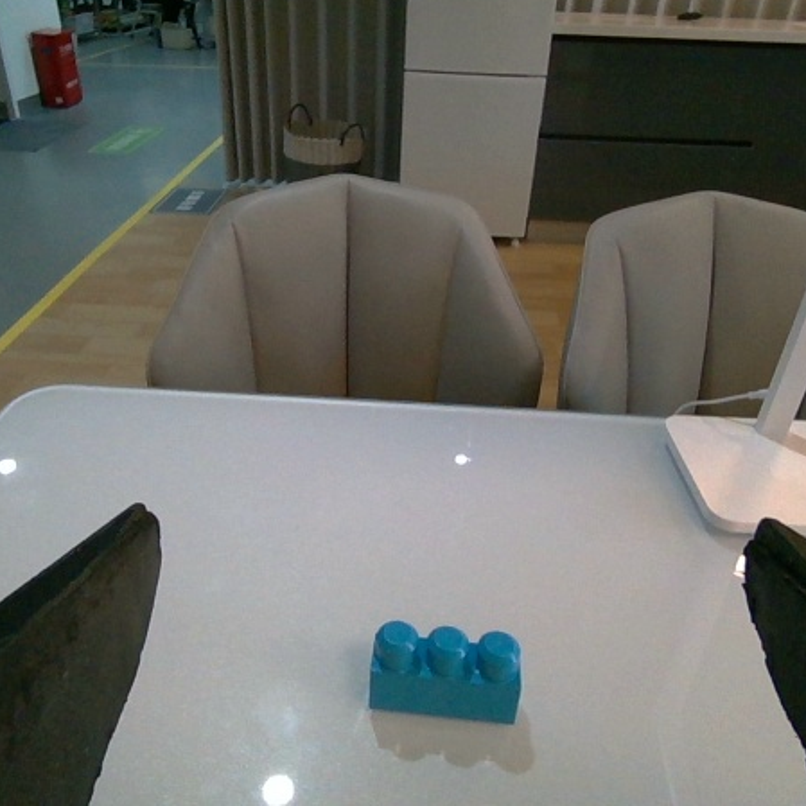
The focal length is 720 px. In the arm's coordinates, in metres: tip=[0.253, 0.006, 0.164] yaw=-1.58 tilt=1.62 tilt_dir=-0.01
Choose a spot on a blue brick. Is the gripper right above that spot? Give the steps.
Blue brick: pixel (438, 675)
Spot straight below the gripper: below the picture
Gap right in the picture ≈ 0.034 m
Gap up in the picture ≈ 0.233 m
Picture right, in the arm's axes = (cos(yaw), sin(yaw)) = (cos(-1.58), sin(-1.58)) = (-0.009, -1.000)
Picture up, in the arm's axes = (-sin(yaw), cos(yaw)) = (1.000, -0.009)
Move = gap right · picture right + gap up · picture up = 0.034 · (-0.009, -1.000) + 0.233 · (1.000, -0.009) = (0.233, -0.036) m
New position = tip + move = (0.253, 0.006) + (0.233, -0.036) = (0.486, -0.030) m
Length of the move = √(0.233² + (-0.036)²) = 0.236 m
Lined up (within 0.02 m)? 0.236 ≥ 0.02, so no
